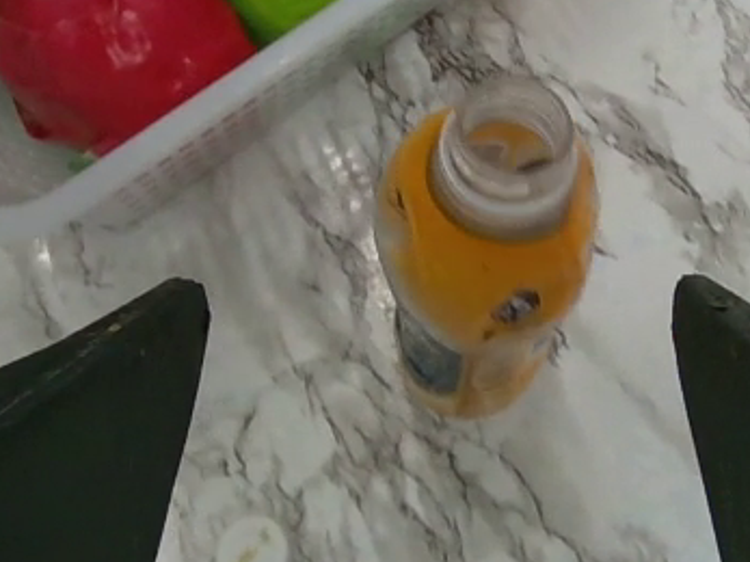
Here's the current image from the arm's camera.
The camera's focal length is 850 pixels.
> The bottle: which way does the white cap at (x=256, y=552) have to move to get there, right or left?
right
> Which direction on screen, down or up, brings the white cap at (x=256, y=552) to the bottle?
up
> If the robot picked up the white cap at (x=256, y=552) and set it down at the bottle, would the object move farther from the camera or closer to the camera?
closer
